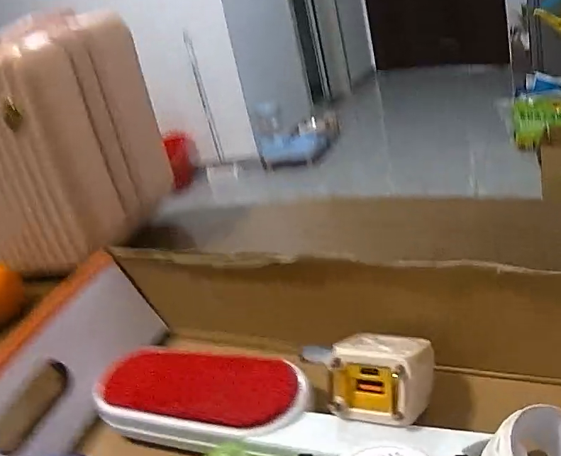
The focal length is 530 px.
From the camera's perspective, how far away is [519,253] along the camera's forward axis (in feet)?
1.12

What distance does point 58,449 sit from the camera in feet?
0.88

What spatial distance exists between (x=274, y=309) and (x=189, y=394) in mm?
66

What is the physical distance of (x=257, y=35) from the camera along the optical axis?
9.342 ft

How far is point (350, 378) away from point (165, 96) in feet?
9.38

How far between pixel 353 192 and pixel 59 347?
6.994 feet

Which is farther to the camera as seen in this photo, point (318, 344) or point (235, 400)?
point (318, 344)

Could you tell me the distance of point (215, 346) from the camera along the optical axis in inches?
12.67

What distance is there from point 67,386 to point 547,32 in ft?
9.07

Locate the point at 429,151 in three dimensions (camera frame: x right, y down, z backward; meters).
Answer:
(0.743, -0.409, -2.621)

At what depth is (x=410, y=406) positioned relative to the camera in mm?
209

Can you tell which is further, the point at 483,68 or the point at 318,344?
the point at 483,68

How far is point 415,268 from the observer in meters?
0.23

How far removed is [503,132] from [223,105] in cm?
149.1

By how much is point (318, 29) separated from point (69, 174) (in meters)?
3.46

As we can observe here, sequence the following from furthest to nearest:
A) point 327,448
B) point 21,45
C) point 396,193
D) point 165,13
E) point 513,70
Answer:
point 513,70
point 165,13
point 396,193
point 21,45
point 327,448

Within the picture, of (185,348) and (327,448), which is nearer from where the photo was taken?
(327,448)

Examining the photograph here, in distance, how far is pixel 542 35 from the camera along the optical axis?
2.39 m

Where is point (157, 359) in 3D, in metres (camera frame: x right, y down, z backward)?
(-0.070, 0.070, -0.284)

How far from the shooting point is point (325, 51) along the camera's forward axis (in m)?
3.68

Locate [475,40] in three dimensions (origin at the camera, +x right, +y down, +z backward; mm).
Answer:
(1531, -1648, -4041)

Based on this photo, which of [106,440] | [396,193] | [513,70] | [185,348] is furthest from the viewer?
[513,70]

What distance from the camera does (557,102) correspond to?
2203 mm
